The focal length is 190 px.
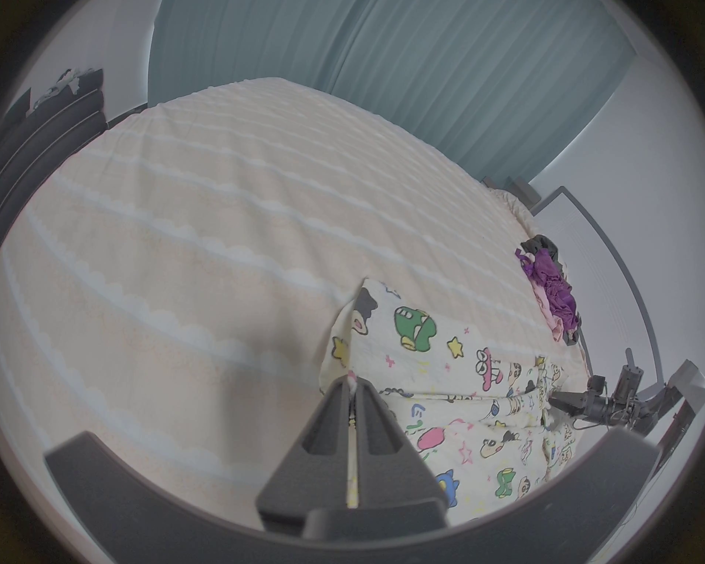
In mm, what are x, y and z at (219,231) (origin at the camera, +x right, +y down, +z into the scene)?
(-124, -47, 154)

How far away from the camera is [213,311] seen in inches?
4.78

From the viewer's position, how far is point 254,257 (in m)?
0.157

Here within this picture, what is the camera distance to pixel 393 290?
0.203m

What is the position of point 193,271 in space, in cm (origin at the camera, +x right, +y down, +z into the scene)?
(-12.8, -0.9, 12.7)

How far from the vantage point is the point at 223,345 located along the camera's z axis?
0.374 feet

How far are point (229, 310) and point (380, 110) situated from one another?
1437 mm

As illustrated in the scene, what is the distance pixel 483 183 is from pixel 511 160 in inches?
12.73

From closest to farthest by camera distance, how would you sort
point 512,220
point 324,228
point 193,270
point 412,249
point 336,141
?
point 193,270 → point 324,228 → point 412,249 → point 336,141 → point 512,220

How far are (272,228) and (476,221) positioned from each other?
21.83 inches

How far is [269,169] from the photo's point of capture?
227 mm

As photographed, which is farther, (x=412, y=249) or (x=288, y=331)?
(x=412, y=249)

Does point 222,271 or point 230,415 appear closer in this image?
point 230,415

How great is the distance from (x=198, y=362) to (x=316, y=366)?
84mm

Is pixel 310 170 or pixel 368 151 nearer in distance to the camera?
pixel 310 170

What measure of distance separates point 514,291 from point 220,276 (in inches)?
21.80

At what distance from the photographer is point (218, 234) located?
0.152 m

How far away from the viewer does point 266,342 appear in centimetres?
12.9

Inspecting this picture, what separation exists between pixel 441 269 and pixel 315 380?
0.754 ft

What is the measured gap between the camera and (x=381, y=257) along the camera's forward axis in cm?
22.5

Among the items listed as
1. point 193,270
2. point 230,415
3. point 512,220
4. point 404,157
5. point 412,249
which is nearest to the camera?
point 230,415

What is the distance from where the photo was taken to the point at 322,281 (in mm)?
174

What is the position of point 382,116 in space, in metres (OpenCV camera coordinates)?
(0.198, -1.087, 1.007)
